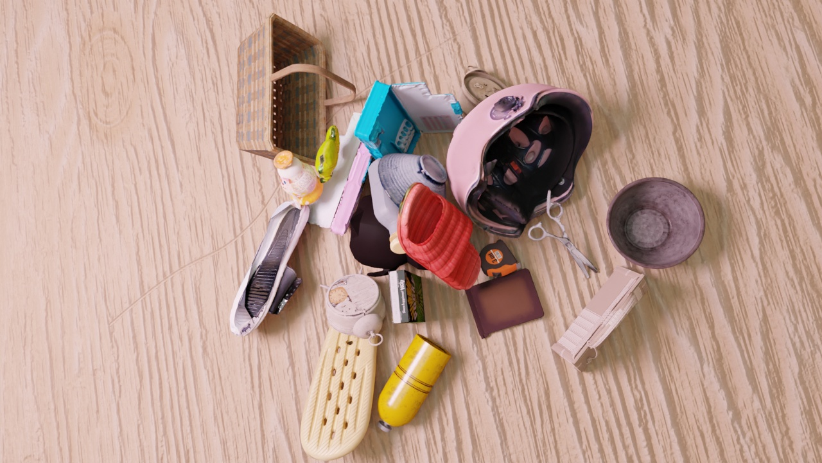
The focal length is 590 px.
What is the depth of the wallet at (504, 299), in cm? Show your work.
Edge pixels: (472, 314), (536, 291)
True size: about 11.6 cm
Size in pixels = sqrt((536 - 472)^2 + (314 - 291)^2) = 68 px
Distance = focal length * true size / size in pixels = 590 * 11.6 / 68 = 100.6 cm
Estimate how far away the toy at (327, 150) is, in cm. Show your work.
Edge pixels: (333, 125), (322, 183)
True size: about 10.3 cm
Size in pixels = sqrt((333 - 322)^2 + (183 - 125)^2) = 59 px
Distance = focal length * true size / size in pixels = 590 * 10.3 / 59 = 103.0 cm
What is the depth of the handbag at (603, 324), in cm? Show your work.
Edge pixels: (638, 272), (566, 361)
True size: about 17.1 cm
Size in pixels = sqrt((638 - 566)^2 + (361 - 272)^2) = 114 px
Distance = focal length * true size / size in pixels = 590 * 17.1 / 114 = 88.5 cm
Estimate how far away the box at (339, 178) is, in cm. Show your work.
Edge pixels: (360, 113), (317, 225)
True size: about 21.6 cm
Size in pixels = sqrt((360 - 317)^2 + (225 - 113)^2) = 120 px
Distance = focal length * true size / size in pixels = 590 * 21.6 / 120 = 106.2 cm
